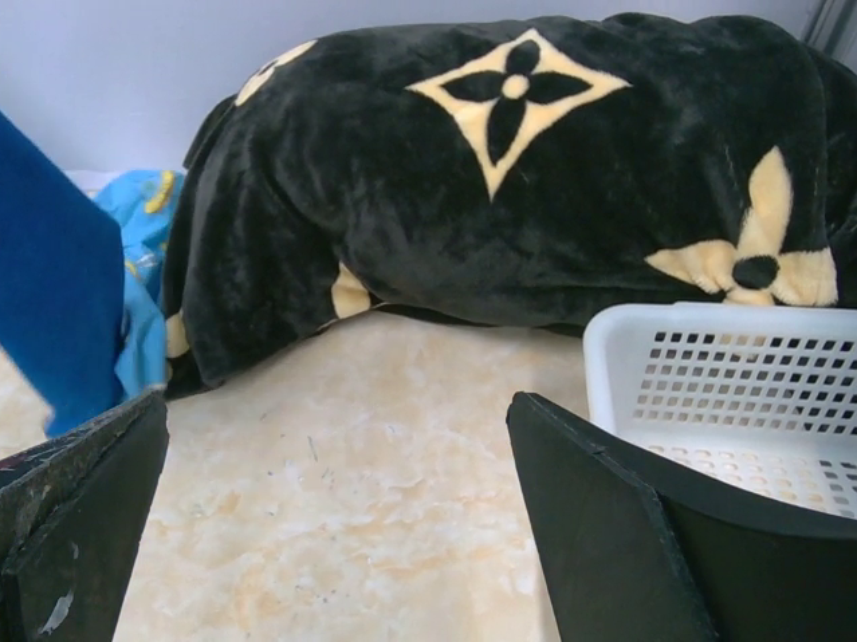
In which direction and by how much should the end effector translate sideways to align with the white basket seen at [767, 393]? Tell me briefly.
Maybe 292 mm to the right.
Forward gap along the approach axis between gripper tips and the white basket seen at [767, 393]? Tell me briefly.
Roughly 140 mm ahead of the tips.
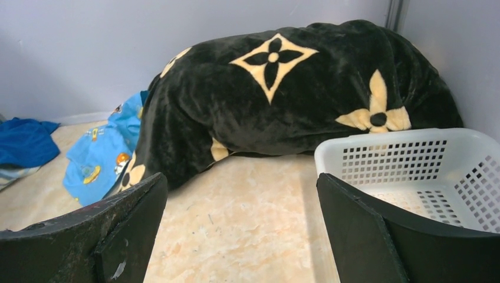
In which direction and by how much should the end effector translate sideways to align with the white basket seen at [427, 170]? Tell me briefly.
Maybe 308 mm to the right.
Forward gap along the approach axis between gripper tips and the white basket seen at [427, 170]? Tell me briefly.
Roughly 161 mm ahead of the tips.
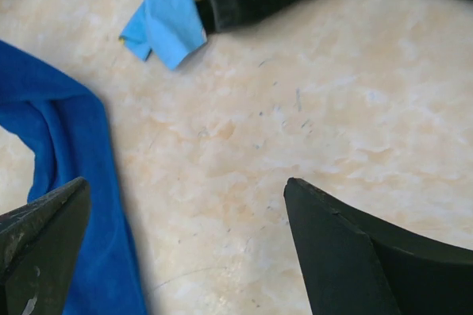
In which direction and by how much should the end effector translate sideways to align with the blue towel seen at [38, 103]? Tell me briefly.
Maybe 178 mm to the left.
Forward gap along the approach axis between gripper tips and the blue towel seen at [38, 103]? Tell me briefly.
Roughly 202 mm ahead of the tips.
